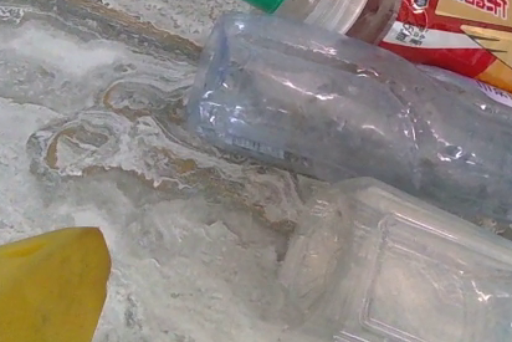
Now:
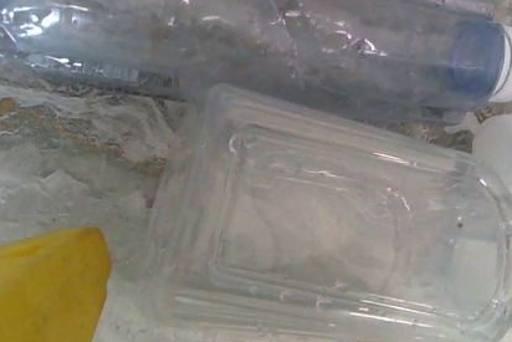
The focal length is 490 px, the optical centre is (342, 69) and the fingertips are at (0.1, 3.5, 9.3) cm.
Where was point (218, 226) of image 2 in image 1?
[365, 288]
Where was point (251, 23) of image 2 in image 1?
[393, 132]
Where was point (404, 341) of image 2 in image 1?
out of view
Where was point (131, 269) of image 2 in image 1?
[262, 309]
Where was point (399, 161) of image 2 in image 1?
[476, 250]
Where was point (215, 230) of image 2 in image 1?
[364, 291]
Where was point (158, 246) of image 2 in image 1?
[290, 295]
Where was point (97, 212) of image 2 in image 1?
[242, 259]
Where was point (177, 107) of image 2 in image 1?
[306, 181]
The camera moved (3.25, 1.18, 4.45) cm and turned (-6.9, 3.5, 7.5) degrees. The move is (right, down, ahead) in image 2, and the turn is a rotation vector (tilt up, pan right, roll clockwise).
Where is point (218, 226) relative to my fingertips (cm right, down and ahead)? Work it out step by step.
In image 1: (365, 288)
Lens distortion: small
Without the rotation = (365, 288) rotated by (6.9, -3.5, -7.5) degrees = (358, 218)
Disparity in x = 358 - 218 = 140 px
Pixels from centre = 358 - 342 = 16 px
Depth = (focal length * move right - pixels from centre * move ahead) / disparity = (490 * 3.25 - 16 * 4.45) / 140 = (1592.5 - 71.2) / 140 = 1521.3 / 140 = 10.9 cm
Right of the camera = (x - centre x) * depth / focal length = (218 - 342) * 10.9 / 490 = -2.8 cm
Down from the camera = (y - centre y) * depth / focal length = (226 - 69) * 10.9 / 490 = 3.5 cm
From the fingertips = (right, down, depth) - fingertips = (-2.8, 3.5, 10.9) - (0.1, 3.5, 9.3) = (-2.9, 0.0, 1.6) cm
Between the fingers? maybe
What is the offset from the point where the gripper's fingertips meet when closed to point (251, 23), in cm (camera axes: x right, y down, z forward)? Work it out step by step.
In image 1: (393, 132)
Lens distortion: small
Without the rotation = (393, 132) rotated by (6.9, -3.5, -7.5) degrees = (367, 67)
Disparity in x = 367 - 251 = 116 px
Pixels from centre = 367 - 342 = 25 px
Depth = (focal length * move right - pixels from centre * move ahead) / disparity = (490 * 3.25 - 25 * 4.45) / 116 = (1592.5 - 111.25) / 116 = 1481.25 / 116 = 12.8 cm
Right of the camera = (x - centre x) * depth / focal length = (251 - 342) * 12.8 / 490 = -2.4 cm
Down from the camera = (y - centre y) * depth / focal length = (23 - 69) * 12.8 / 490 = -1.2 cm
From the fingertips = (right, down, depth) - fingertips = (-2.4, -1.2, 12.8) - (0.1, 3.5, 9.3) = (-2.5, -4.7, 3.5) cm
Between the fingers? no
